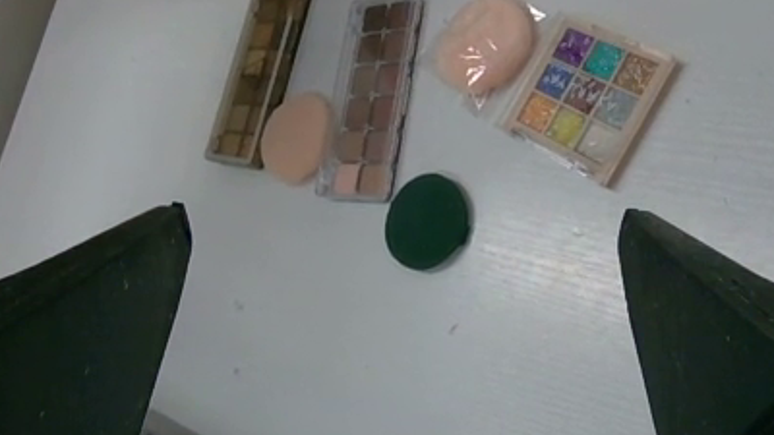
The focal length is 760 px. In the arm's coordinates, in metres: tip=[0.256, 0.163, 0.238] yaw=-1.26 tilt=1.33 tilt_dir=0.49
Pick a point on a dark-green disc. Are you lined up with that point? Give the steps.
Dark-green disc: pixel (428, 223)
Spot straight below the gripper: (729, 343)
Gap right in the image: about -0.144 m
Gap up in the image: about 0.071 m
Image right, in the arm's axes = (cos(yaw), sin(yaw)) = (cos(-1.26), sin(-1.26)) = (0.306, -0.952)
Image up, in the arm's axes = (-sin(yaw), cos(yaw)) = (0.952, 0.306)
Move = gap right * image right + gap up * image up = -0.144 * (0.306, -0.952) + 0.071 * (0.952, 0.306) = (0.024, 0.159) m
Goal = tip + move = (0.256, 0.163) + (0.024, 0.159) = (0.280, 0.322) m
Distance to move = sqrt(0.024^2 + 0.159^2) = 0.161 m
Lined up (within 0.02 m)? 0.161 >= 0.02, so no
